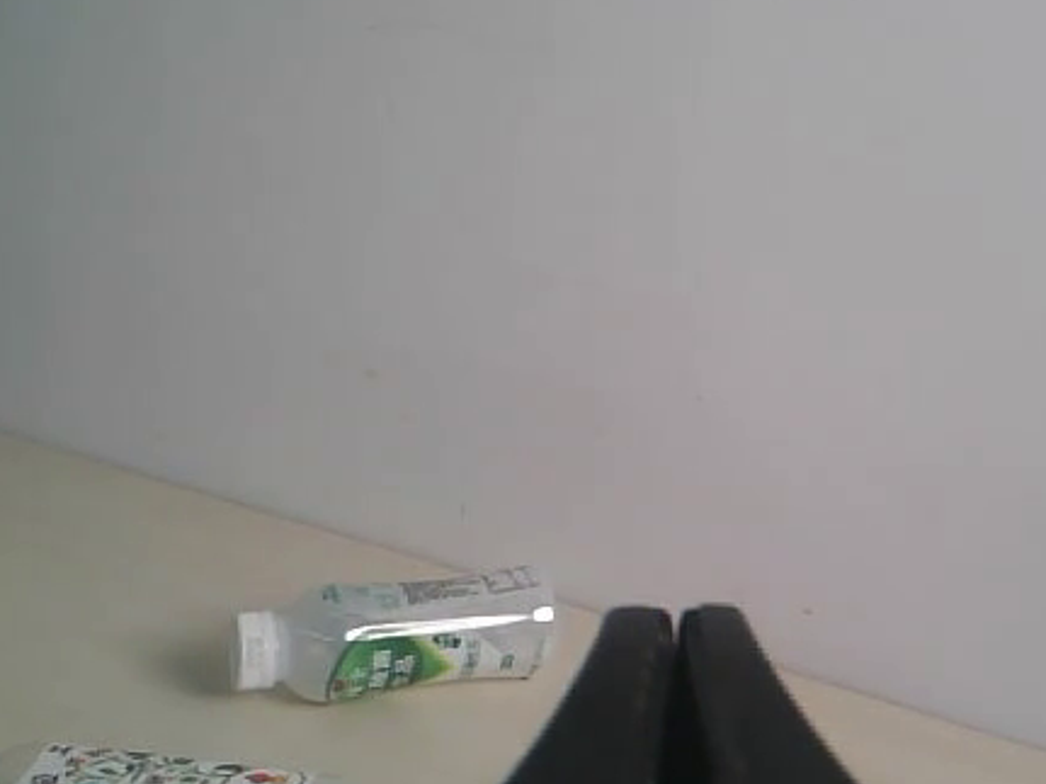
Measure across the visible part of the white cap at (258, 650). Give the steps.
Actual size: about 4.0 cm
Opposite edges: (258, 612), (258, 688)
Size in the image = 688 - 612 = 76 px
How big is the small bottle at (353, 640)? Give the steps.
Actual size: about 17.5 cm
Opposite edges: (230, 653), (554, 621)
Size in the image = sqrt((554 - 230)^2 + (653 - 621)^2) = 326 px
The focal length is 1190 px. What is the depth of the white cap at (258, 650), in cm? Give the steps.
Depth = focal length * actual size / size in the image = 1190 * 4.0 / 76 = 62.6 cm
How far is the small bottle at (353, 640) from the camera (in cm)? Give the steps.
Depth = focal length * actual size / size in the image = 1190 * 17.5 / 326 = 63.9 cm
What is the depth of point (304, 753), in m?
0.613
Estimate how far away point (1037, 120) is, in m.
0.636
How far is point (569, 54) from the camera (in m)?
0.715
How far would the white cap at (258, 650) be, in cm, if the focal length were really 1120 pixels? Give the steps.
Depth = focal length * actual size / size in the image = 1120 * 4.0 / 76 = 58.9 cm
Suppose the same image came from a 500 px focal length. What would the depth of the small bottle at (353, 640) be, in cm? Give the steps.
Depth = focal length * actual size / size in the image = 500 * 17.5 / 326 = 26.8 cm
